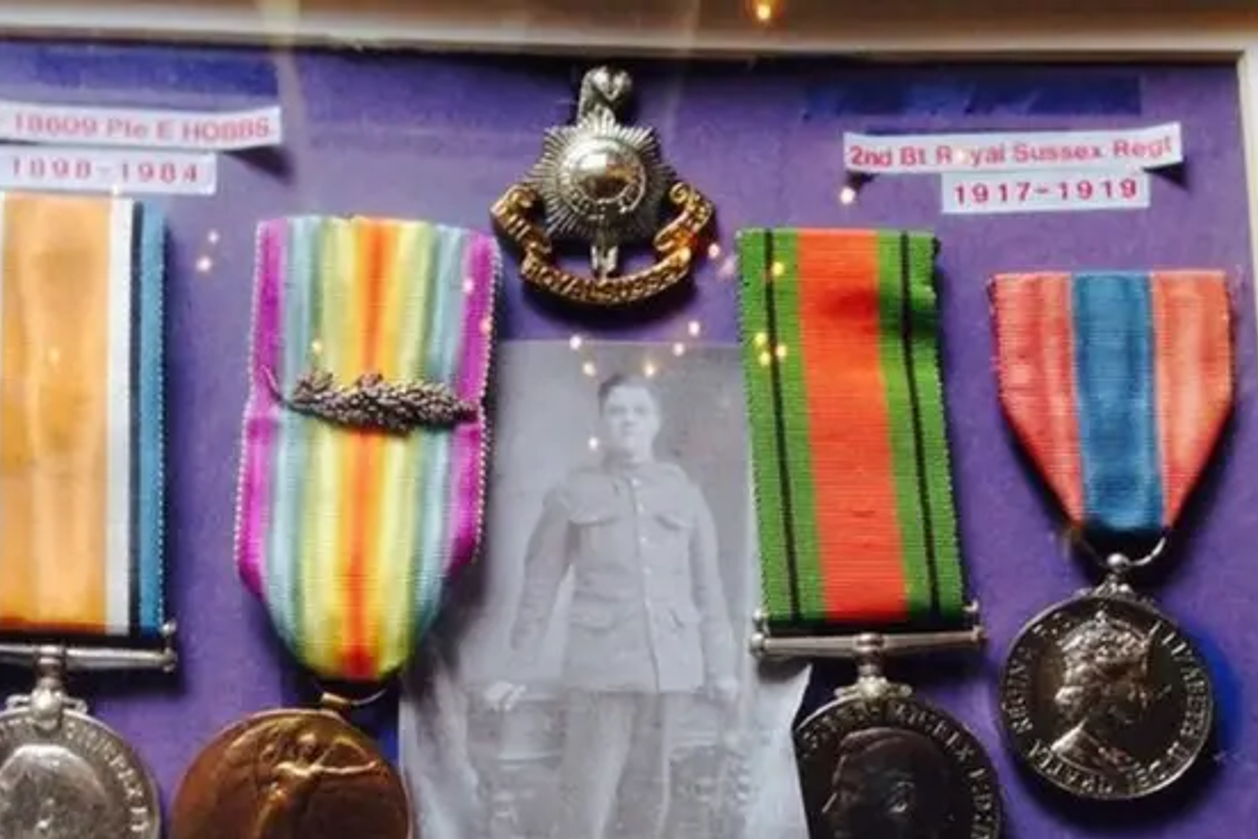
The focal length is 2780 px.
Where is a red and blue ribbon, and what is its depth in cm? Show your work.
Pixel: (1117, 388)
Edges: (1092, 274), (1147, 536)
Span in pixels = √((1147 − 1092)² + (536 − 274)²) = 268 px
Actual span ≈ 4.2 cm
Distance from the camera = focal length × actual span / span in pixels = 2780 × 4.2 / 268 = 43.6 cm
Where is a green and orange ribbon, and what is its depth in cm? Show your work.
Pixel: (848, 427)
Edges: (826, 231), (871, 628)
Span in pixels = √((871 − 826)² + (628 − 231)²) = 400 px
Actual span ≈ 6.2 cm
Distance from the camera = focal length × actual span / span in pixels = 2780 × 6.2 / 400 = 43.1 cm
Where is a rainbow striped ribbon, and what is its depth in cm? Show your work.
Pixel: (361, 486)
Edges: (342, 678), (379, 222)
Span in pixels = √((379 − 342)² + (678 − 222)²) = 457 px
Actual span ≈ 7.0 cm
Distance from the camera = focal length × actual span / span in pixels = 2780 × 7.0 / 457 = 42.6 cm
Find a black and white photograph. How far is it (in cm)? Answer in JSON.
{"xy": [607, 666], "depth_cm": 42.5}
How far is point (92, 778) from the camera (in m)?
0.417
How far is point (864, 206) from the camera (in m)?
0.442
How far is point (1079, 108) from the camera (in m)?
0.445
